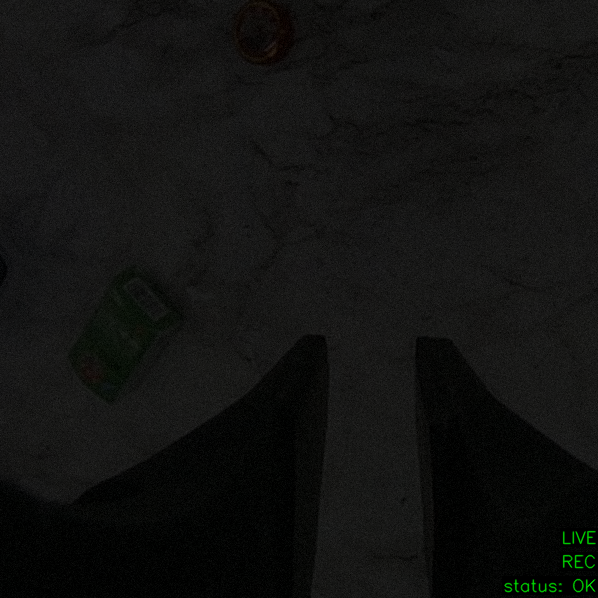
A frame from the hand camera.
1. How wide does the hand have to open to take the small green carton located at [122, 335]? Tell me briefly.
roughly 36 millimetres
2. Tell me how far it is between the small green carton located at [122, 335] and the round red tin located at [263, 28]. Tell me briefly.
I'd say 153 millimetres.
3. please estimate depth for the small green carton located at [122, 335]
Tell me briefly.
The small green carton located at [122, 335] sits about 332 millimetres away.
